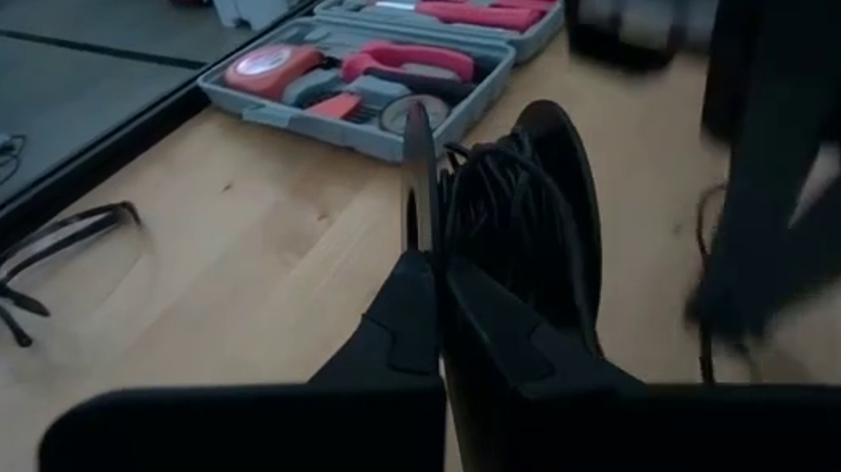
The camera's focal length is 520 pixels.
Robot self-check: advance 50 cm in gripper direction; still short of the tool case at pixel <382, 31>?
No.

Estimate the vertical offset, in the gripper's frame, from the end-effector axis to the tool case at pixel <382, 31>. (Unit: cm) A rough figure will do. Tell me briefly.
Go 3 cm up.

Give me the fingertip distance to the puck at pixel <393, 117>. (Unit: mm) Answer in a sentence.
Measured at the fingertips, my distance to the puck at pixel <393, 117> is 208 mm.

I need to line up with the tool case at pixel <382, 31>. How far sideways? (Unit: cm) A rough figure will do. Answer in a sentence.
The TCP must translate sideways to align with the tool case at pixel <382, 31>, by 2 cm to the left.

